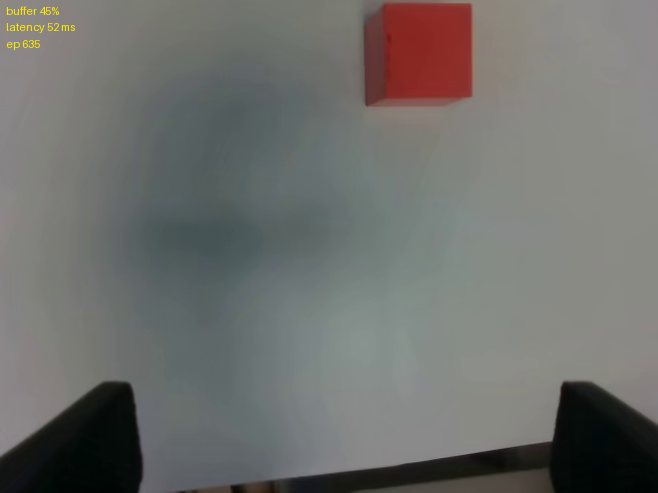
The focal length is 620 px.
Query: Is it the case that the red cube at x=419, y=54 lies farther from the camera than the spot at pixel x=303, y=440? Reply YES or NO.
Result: NO
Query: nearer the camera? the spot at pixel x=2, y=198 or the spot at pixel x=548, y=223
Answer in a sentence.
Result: I'd say the spot at pixel x=2, y=198.
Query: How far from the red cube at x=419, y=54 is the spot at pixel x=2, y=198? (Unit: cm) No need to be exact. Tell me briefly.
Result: About 20 cm.
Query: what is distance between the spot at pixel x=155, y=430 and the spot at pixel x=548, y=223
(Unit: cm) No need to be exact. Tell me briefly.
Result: About 29 cm, straight-line.
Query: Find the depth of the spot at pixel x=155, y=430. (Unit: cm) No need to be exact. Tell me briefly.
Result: Depth: 10 cm.
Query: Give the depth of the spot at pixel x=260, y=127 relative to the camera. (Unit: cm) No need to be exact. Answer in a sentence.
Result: Its depth is about 31 cm.
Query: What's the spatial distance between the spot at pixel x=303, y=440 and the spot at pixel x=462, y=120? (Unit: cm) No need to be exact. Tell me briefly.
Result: About 19 cm apart.
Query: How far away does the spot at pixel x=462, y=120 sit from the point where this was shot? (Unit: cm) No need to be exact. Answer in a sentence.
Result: It's 33 cm away.
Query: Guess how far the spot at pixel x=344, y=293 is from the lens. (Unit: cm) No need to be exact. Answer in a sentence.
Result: I'd estimate 33 cm.
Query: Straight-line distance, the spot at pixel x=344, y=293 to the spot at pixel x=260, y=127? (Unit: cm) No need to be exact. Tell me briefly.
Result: Roughly 10 cm in a straight line.
